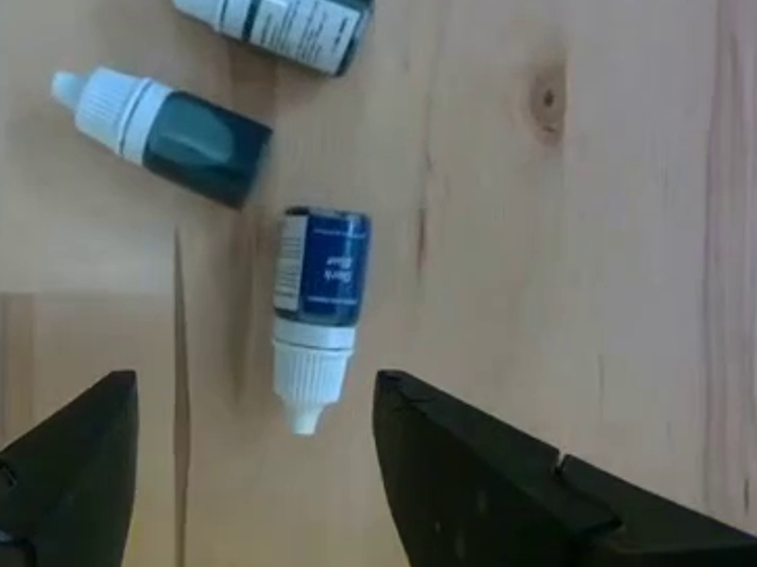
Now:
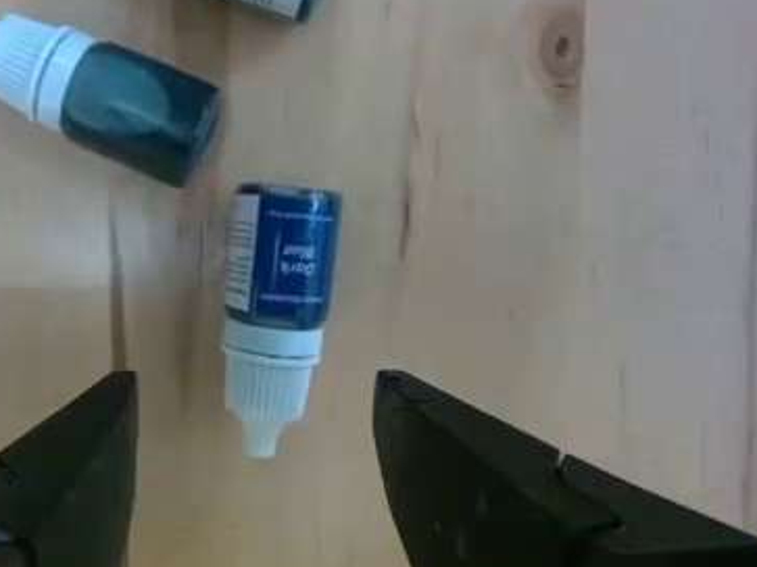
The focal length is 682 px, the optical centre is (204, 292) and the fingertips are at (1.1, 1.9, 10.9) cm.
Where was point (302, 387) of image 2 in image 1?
[339, 374]
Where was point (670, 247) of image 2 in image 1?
[637, 264]
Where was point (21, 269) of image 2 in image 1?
[100, 275]
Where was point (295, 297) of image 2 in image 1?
[335, 299]
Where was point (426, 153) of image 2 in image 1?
[438, 183]
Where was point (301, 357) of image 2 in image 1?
[338, 349]
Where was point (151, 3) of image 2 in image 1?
[212, 57]
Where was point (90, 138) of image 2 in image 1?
[168, 170]
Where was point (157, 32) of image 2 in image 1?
[217, 82]
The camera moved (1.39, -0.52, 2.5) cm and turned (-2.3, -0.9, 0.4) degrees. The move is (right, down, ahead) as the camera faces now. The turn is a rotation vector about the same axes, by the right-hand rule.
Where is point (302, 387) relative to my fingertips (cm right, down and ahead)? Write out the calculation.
Match in image 1: (339, 374)
Lens distortion: small
Corrected for the turn = (339, 374) rotated by (2.3, 0.9, -0.4) degrees = (350, 346)
Shift in x = 350 − 302 = 48 px
Pixels from centre = 350 − 204 = 146 px
Depth = (focal length × move right − pixels from centre × move ahead) ÷ shift = (682 × 1.39 − 146 × 2.5) ÷ 48 = (947.98 − 365) ÷ 48 = 582.98 ÷ 48 = 12.1 cm
Right of the camera = (x − centre x) × depth ÷ focal length = (302 − 204) × 12.1 ÷ 682 = 1.7 cm
Down from the camera = (y − centre y) × depth ÷ focal length = (387 − 292) × 12.1 ÷ 682 = 1.7 cm
From the fingertips = (right, down, depth) − fingertips = (1.7, 1.7, 12.1) − (1.1, 1.9, 10.9) = (0.6, -0.2, 1.2) cm
Would closing now pinch that exact spot? maybe
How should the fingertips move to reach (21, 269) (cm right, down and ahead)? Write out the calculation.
Match in image 1: (100, 275)
Lens distortion: small
Corrected for the turn = (100, 275) rotated by (2.3, 0.9, -0.4) degrees = (111, 248)
Shift in x = 111 − 21 = 90 px
Pixels from centre = 111 − 204 = -93 px
Depth = (focal length × move right − pixels from centre × move ahead) ÷ shift = (682 × 1.39 − (-93) × 2.5) ÷ 90 = (947.98 − (-232.5)) ÷ 90 = 1180.48 ÷ 90 = 13.1 cm
Right of the camera = (x − centre x) × depth ÷ focal length = (21 − 204) × 13.1 ÷ 682 = -3.5 cm
Down from the camera = (y − centre y) × depth ÷ focal length = (269 − 292) × 13.1 ÷ 682 = -0.4 cm
From the fingertips = (right, down, depth) − fingertips = (-3.5, -0.4, 13.1) − (1.1, 1.9, 10.9) = (-4.6, -2.3, 2.2) cm
Would closing now pinch that exact spot? no
